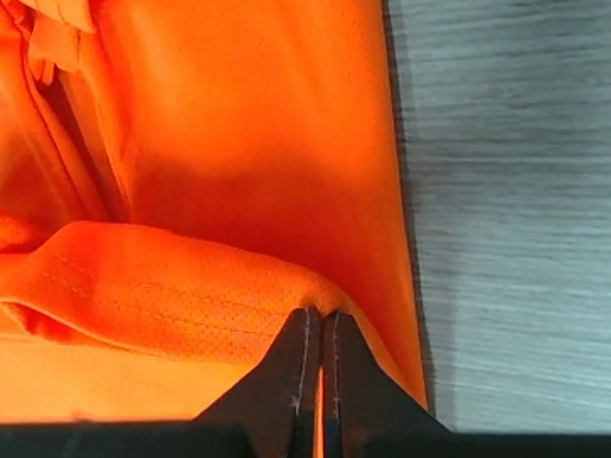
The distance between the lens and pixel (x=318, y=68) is 6.7 inches.
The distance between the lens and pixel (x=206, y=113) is 7.5 inches.
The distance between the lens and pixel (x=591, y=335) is 6.8 inches.
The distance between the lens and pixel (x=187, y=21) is 7.1 inches.
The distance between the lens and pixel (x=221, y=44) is 7.1 inches.
